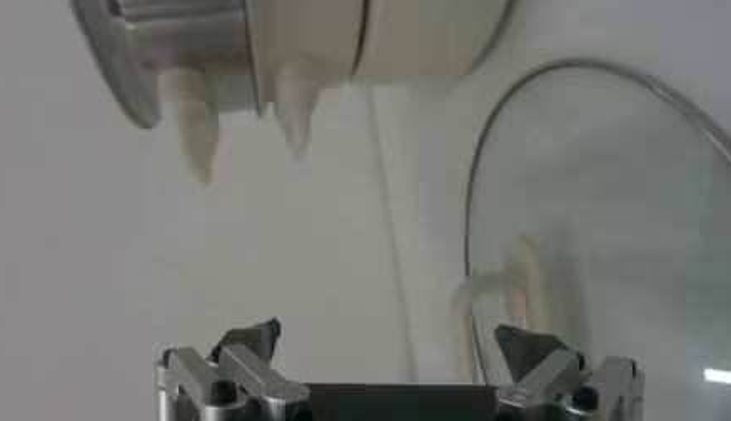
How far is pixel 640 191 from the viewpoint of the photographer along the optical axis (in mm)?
240

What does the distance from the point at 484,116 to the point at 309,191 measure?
0.318 m

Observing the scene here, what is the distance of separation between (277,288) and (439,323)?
20.0 centimetres

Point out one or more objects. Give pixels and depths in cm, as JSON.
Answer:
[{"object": "cover", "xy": [650, 273], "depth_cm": 24.4}]

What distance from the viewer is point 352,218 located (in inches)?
25.65

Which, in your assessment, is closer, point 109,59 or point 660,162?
point 660,162

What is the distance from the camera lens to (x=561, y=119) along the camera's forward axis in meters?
0.285

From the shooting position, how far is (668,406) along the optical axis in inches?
9.78

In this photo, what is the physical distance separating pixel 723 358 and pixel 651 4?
141 mm

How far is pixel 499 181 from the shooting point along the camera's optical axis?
1.192 feet

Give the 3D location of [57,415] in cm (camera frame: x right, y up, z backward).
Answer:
(-33.5, -22.2, -59.8)

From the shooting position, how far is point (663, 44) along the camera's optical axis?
212mm

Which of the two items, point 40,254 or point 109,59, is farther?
point 40,254

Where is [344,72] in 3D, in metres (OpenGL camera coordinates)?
(-0.012, 0.077, -0.305)

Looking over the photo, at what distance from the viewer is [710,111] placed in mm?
198

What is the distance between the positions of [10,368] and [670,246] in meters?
0.645

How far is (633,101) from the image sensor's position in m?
0.232
